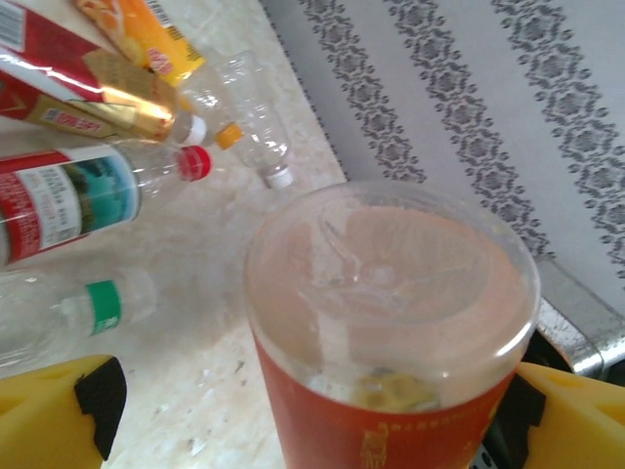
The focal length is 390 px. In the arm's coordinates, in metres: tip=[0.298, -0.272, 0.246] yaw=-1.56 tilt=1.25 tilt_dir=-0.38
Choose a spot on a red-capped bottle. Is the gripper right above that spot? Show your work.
Red-capped bottle: pixel (89, 191)
Going straight down, the gripper lands at: (2, 448)
Error right in the picture: about -0.026 m (measured in the arm's xy plane; from this camera angle, the point appears right of the landing spot)
Error up in the picture: about 0.139 m
Picture right, in the arm's axes = (cos(yaw), sin(yaw)) = (cos(-1.56), sin(-1.56)) = (0.011, -1.000)
Picture up, in the arm's axes = (-sin(yaw), cos(yaw)) = (1.000, 0.011)
Move = error right * picture right + error up * picture up = -0.026 * (0.011, -1.000) + 0.139 * (1.000, 0.011) = (0.139, 0.028) m
Target = tip + move = (0.298, -0.272) + (0.139, 0.028) = (0.437, -0.244) m
Distance to move = sqrt(0.139^2 + 0.028^2) = 0.142 m
Lined up (within 0.02 m)? 0.142 >= 0.02, so no
